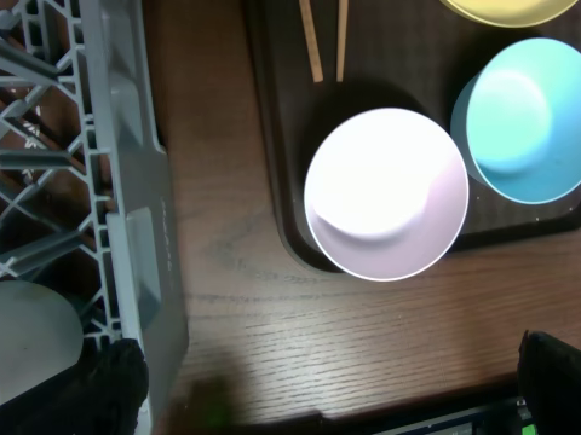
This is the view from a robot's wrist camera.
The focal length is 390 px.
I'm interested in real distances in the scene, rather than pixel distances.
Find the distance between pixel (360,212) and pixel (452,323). ~13.6 cm.
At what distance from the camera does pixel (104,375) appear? ~8.5 cm.
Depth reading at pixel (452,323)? ~33.8 cm.
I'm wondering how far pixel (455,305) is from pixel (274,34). ~26.9 cm.
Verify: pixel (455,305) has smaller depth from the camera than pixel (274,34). No.
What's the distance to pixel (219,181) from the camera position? ~30.0 cm.
